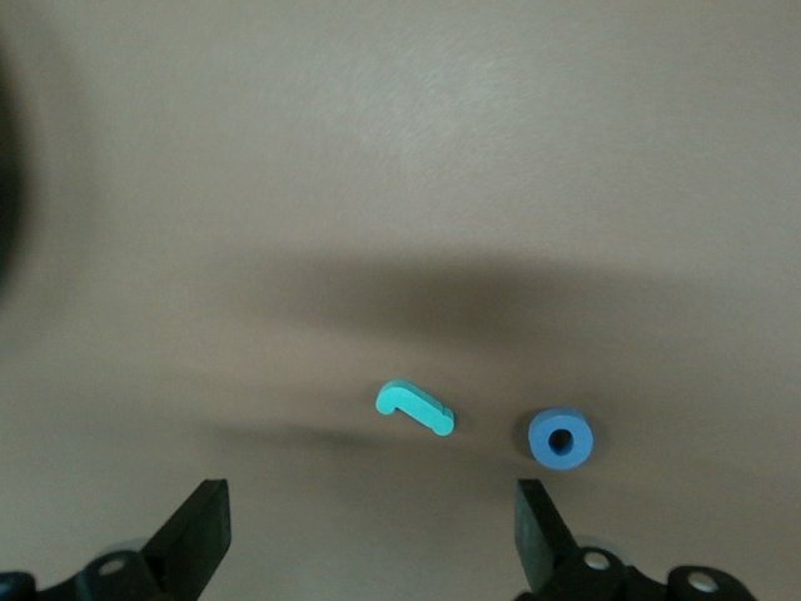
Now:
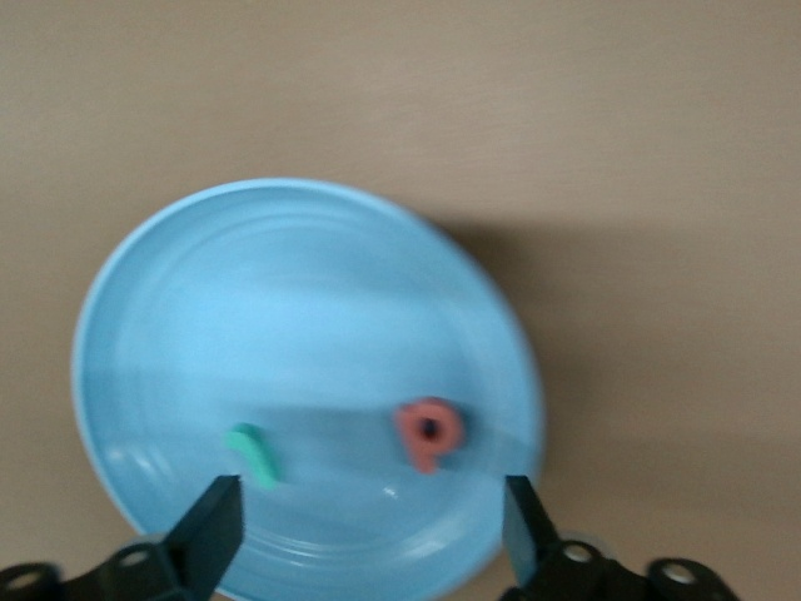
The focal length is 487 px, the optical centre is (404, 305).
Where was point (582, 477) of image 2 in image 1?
[82, 234]
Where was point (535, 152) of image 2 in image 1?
out of view
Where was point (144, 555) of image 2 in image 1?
on the gripper
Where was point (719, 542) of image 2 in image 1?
[222, 311]
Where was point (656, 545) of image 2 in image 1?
[164, 315]
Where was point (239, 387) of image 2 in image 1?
out of view
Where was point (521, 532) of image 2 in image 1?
on the gripper
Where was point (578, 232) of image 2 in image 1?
out of view
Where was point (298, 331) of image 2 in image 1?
out of view
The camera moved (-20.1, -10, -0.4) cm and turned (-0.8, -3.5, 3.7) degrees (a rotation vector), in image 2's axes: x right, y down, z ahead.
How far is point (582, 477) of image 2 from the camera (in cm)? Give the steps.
Same point in image 1: (82, 234)
Lens distortion: small
With the camera's turn undone = (82, 234) rotated by (0.8, 3.5, -3.7) degrees = (119, 249)
Disparity in x = 119 - 582 = -463 px
Pixels from centre = 119 - 404 = -285 px
Depth = (focal length * move right - pixels from centre * move ahead) / disparity = (487 * (-20.1) - (-285) * (-0.4)) / (-463) = (-9788.7 - 114) / (-463) = -9902.7 / (-463) = 21.4 cm
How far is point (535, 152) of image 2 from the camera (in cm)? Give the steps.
Same point in image 1: out of view, so can't triangulate
Depth ~ 18.2 cm
